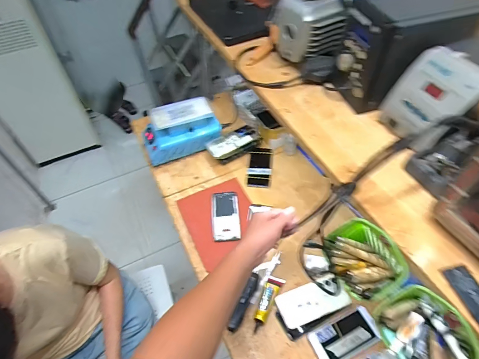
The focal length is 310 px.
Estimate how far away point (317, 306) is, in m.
0.730
